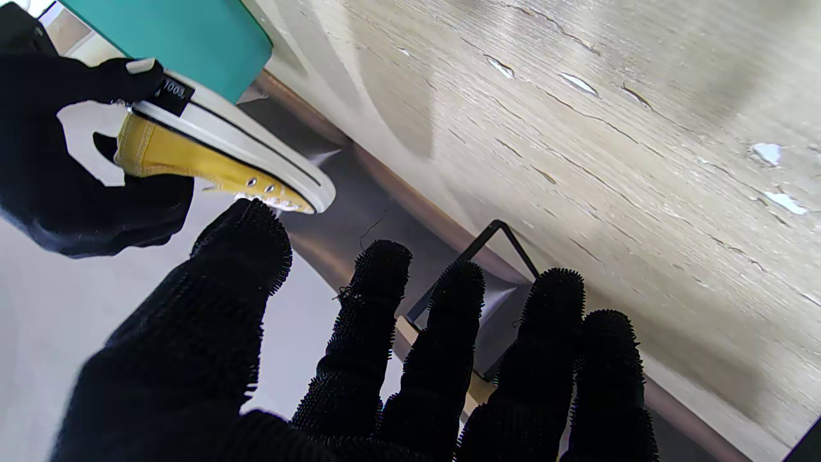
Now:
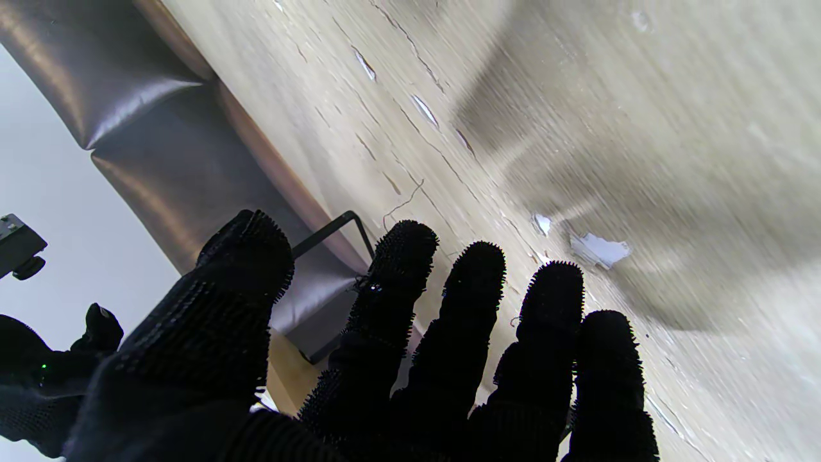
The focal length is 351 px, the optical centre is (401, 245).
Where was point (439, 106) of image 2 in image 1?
[595, 71]
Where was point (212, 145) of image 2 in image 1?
[358, 197]
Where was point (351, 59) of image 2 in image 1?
[484, 68]
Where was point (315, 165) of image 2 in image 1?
[453, 186]
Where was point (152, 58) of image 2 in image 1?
[302, 142]
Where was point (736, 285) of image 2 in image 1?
out of view
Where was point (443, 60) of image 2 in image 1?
[594, 23]
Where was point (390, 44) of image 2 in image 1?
[528, 34]
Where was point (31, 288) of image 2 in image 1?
hidden
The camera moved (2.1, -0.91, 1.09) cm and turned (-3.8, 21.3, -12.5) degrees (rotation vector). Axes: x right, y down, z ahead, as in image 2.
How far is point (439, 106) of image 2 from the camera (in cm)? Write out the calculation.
Same point in image 1: (595, 71)
Lens distortion: small
With the camera's turn undone = (595, 71) rotated by (3.8, -21.3, 12.5) degrees = (482, 96)
Disparity in x = 482 - 439 = 43 px
Pixels from centre = 482 - 401 = 81 px
Depth = (focal length · move right - pixels from centre · move ahead) / disparity = (351 · 2.1 - 81 · 1.09) / 43 = (737.1 - 88.29) / 43 = 648.81 / 43 = 15.1 cm
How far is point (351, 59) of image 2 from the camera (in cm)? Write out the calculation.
Same point in image 1: (484, 68)
Lens distortion: small
With the camera's turn undone = (484, 68) rotated by (3.8, -21.3, 12.5) degrees = (392, 53)
Disparity in x = 392 - 351 = 41 px
Pixels from centre = 392 - 401 = -9 px
Depth = (focal length · move right - pixels from centre · move ahead) / disparity = (351 · 2.1 - (-9) · 1.09) / 41 = (737.1 - (-9.81)) / 41 = 746.91 / 41 = 18.2 cm
